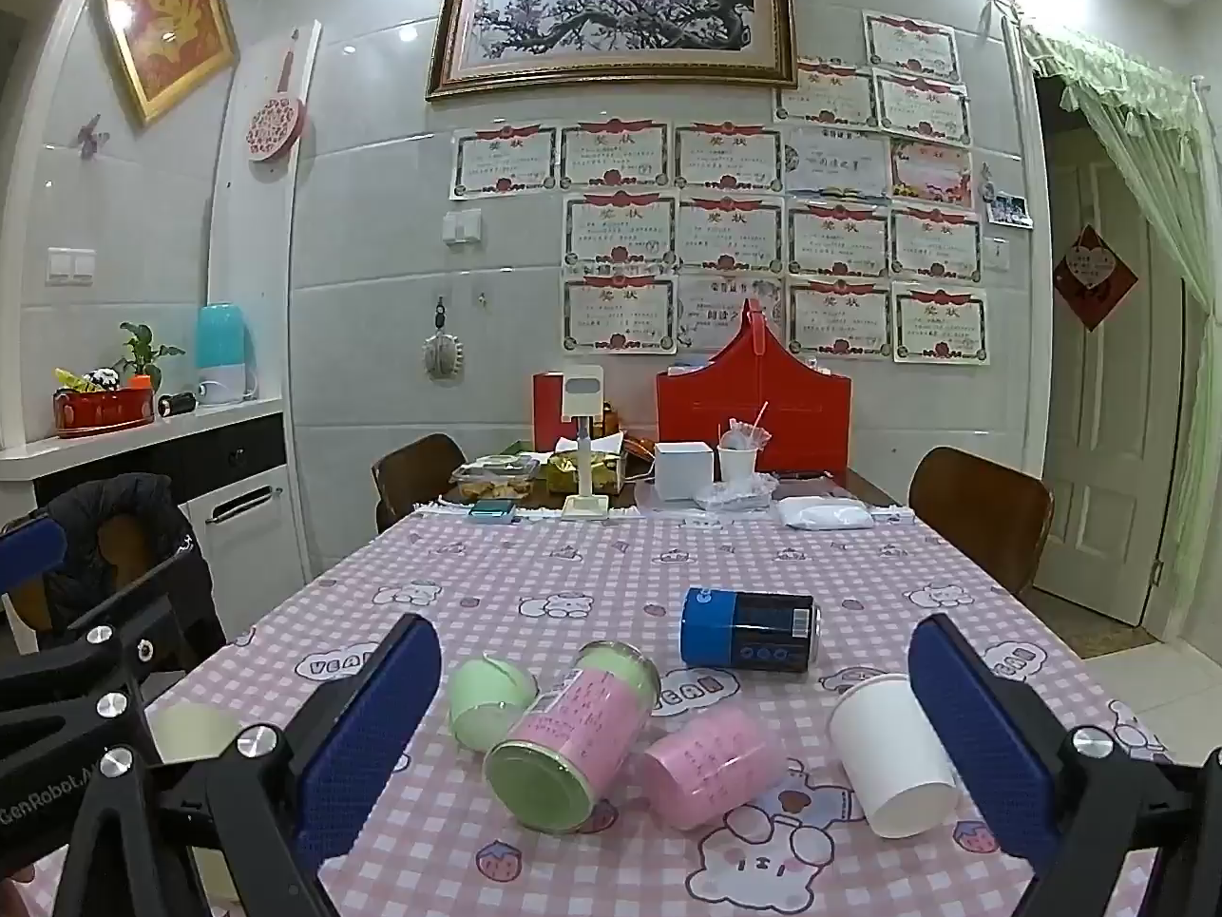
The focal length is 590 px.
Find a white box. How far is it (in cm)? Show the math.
Pixel: (682, 469)
Opposite edges: (654, 473), (714, 473)
Span in pixels = 714 − 654 = 60 px
Actual span ≈ 10.7 cm
Distance = focal length × actual span / span in pixels = 590 × 10.7 / 60 = 105.2 cm
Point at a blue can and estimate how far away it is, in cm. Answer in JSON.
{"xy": [752, 629], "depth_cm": 45.8}
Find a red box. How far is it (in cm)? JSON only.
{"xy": [805, 409], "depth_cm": 122.5}
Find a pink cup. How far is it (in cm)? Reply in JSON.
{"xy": [714, 767], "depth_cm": 29.2}
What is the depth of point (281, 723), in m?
0.346
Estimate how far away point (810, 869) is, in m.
0.258
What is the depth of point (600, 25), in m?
1.239
